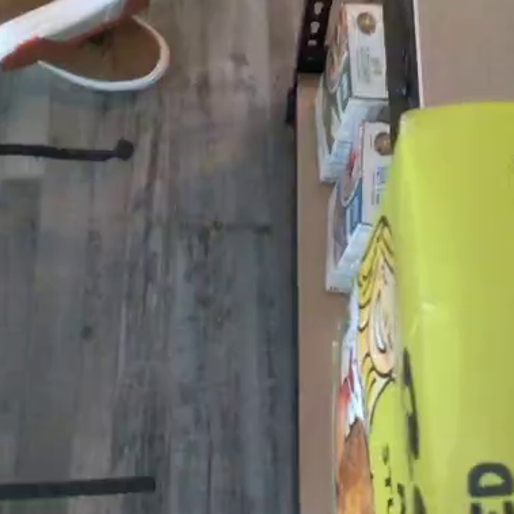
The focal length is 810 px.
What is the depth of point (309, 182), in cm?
111.7
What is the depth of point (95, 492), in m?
1.01
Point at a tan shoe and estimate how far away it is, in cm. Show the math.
Pixel: (125, 58)
Edges: (65, 78), (166, 43)
Size in pixels = √((166 − 65)² + (78 − 43)²) = 107 px
Physical size ≈ 15.3 cm
Depth = focal length × physical size / size in pixels = 810 × 15.3 / 107 = 115.8 cm
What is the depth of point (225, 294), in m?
1.12
